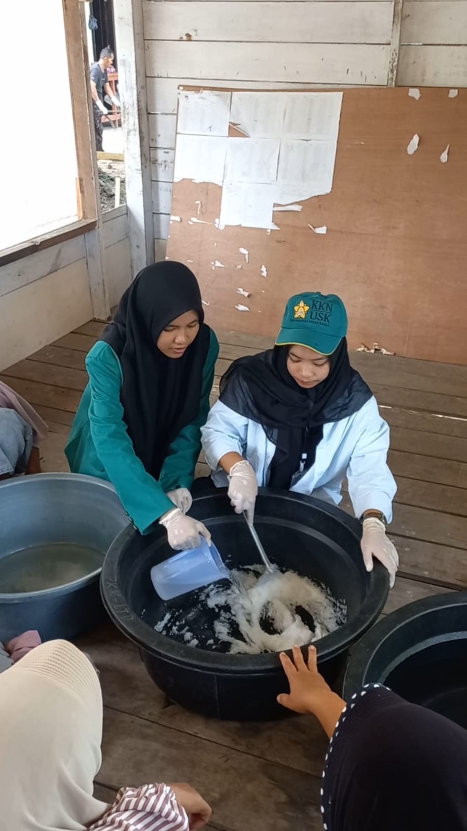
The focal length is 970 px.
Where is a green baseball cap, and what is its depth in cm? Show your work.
Pixel: (314, 322)
Edges: (281, 328), (346, 316)
Size in pixels = √((346 - 281)² + (328 - 316)²) = 66 px
True size ≈ 15.9 cm
Distance = focal length · true size / size in pixels = 970 · 15.9 / 66 = 233.7 cm
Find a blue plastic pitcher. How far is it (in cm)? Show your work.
Pixel: (188, 571)
Edges: (153, 585), (221, 558)
Size in pixels = √((221 - 153)² + (585 - 558)²) = 73 px
True size ≈ 18.4 cm
Distance = focal length · true size / size in pixels = 970 · 18.4 / 73 = 244.5 cm
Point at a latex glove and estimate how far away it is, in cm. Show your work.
Pixel: (379, 548)
Edges: (367, 518), (393, 585)
Size in pixels = √((393 - 367)² + (585 - 518)²) = 72 px
True size ≈ 16.7 cm
Distance = focal length · true size / size in pixels = 970 · 16.7 / 72 = 225.0 cm
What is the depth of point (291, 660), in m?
2.056
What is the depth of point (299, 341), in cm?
229.6
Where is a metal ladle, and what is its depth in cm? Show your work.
Pixel: (258, 544)
Edges: (243, 511), (271, 571)
Size in pixels = √((271 - 243)² + (571 - 511)²) = 66 px
True size ≈ 17.3 cm
Distance = focal length · true size / size in pixels = 970 · 17.3 / 66 = 254.3 cm
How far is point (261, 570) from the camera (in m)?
2.636
